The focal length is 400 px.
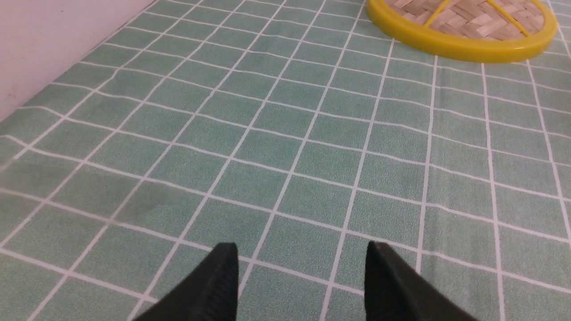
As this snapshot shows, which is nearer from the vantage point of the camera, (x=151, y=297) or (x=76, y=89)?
(x=151, y=297)

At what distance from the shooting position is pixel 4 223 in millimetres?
257

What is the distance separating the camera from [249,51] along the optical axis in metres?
0.425

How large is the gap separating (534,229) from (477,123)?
0.113 metres

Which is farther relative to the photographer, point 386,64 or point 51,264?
point 386,64

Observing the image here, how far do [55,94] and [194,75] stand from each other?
0.122 metres

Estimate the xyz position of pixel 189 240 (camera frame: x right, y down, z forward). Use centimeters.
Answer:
(-6.2, 4.7, 25.4)

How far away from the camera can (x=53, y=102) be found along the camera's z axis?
349 millimetres

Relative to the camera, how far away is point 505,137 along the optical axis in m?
0.336

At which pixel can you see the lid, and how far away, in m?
(464, 26), 0.433 m

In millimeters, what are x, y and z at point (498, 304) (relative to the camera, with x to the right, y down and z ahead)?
(119, 79, 231)

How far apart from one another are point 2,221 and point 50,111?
11.6 cm

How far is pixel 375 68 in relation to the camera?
0.408 m

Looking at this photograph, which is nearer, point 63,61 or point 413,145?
point 413,145

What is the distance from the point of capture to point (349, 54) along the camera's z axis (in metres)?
0.426

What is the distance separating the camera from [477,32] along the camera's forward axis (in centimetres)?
42.9

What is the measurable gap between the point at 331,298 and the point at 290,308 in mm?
24

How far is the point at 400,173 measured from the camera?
0.997 ft
